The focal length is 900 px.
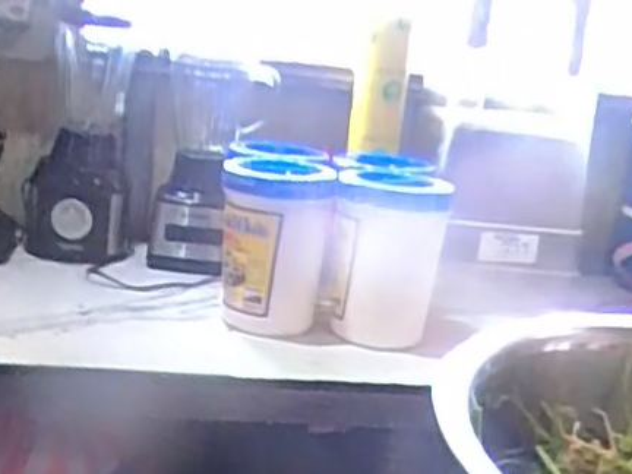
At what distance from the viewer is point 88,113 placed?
1474mm

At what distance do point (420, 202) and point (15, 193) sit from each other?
2.337 feet

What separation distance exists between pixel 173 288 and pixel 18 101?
0.438 meters

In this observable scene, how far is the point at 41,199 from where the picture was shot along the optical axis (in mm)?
1539

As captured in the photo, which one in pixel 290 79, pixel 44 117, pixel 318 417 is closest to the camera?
pixel 318 417

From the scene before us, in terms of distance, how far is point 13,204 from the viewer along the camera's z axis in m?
1.564

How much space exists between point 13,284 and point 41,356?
0.264 m

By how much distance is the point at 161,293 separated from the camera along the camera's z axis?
145.4cm

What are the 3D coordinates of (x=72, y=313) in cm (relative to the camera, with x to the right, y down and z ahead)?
(-35.4, 11.2, 129.2)

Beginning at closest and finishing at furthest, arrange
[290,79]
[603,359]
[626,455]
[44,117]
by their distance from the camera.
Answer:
1. [626,455]
2. [603,359]
3. [290,79]
4. [44,117]

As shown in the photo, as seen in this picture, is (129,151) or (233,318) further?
(129,151)

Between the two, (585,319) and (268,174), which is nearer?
(585,319)

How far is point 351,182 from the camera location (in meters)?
1.279

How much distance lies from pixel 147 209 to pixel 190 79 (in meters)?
0.239

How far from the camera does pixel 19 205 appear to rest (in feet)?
5.119

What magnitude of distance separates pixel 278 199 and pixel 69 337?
347mm

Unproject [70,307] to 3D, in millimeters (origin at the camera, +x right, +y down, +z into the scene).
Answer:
(-362, 105, 1314)

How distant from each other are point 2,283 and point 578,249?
977mm

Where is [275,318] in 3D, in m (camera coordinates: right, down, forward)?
(-0.060, 0.120, 1.330)

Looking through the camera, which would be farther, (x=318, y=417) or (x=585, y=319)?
(x=318, y=417)

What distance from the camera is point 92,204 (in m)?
1.493

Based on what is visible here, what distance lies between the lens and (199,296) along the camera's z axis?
1446 millimetres

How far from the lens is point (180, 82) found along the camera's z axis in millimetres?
1494
